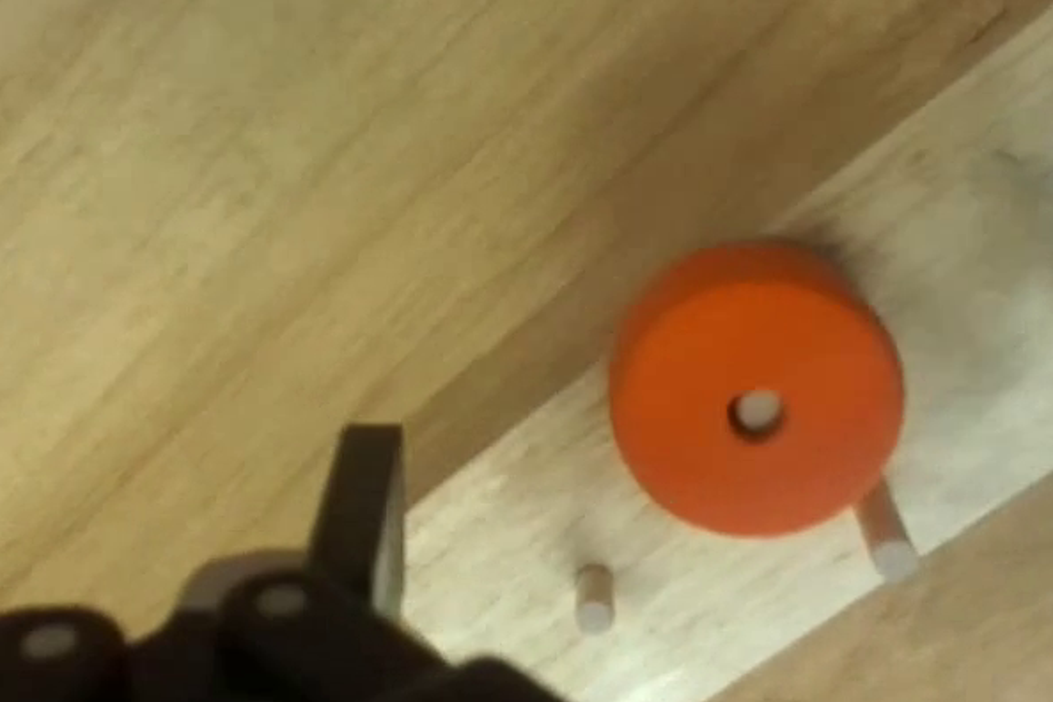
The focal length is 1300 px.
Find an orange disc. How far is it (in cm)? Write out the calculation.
Position in the image: (756, 366)
Endpoints: (756, 241), (756, 536)
Size in the image = 536 − 241 = 295 px
Physical size ≈ 3.9 cm
Distance = focal length × physical size / size in the image = 1300 × 3.9 / 295 = 17.2 cm
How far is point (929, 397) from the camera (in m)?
0.185
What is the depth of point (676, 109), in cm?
18.3
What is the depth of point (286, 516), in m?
0.211
